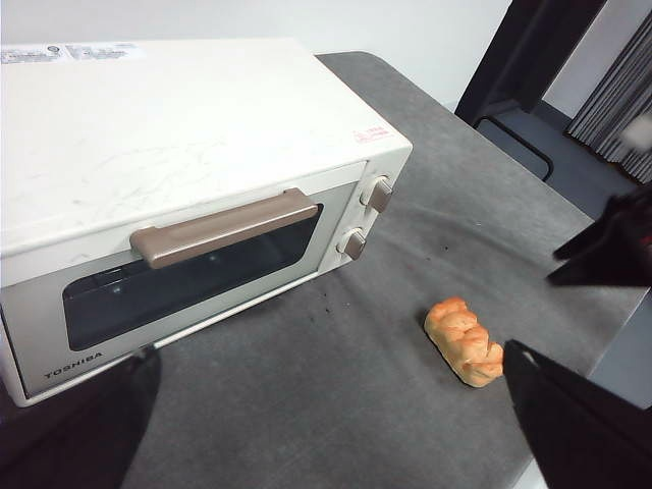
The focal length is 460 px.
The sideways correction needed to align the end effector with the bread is 0.146 m to the right.
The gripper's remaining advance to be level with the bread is 0.339 m.
